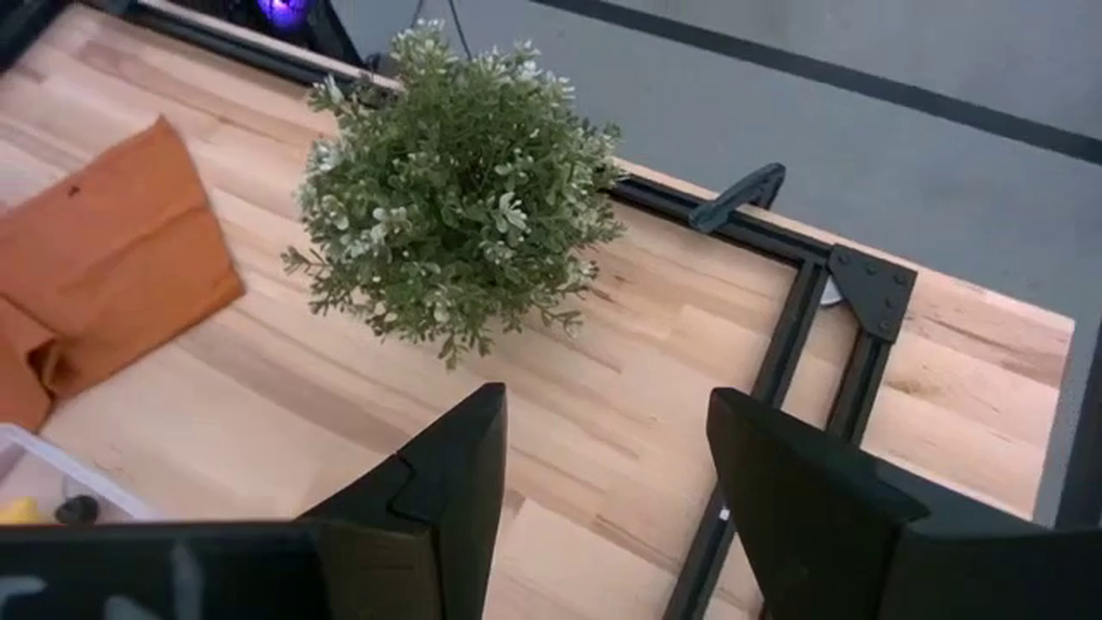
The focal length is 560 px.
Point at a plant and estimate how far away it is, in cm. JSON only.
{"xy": [453, 204], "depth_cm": 27.8}
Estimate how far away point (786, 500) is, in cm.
8.0
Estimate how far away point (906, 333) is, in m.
0.413
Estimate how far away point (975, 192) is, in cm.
135.6
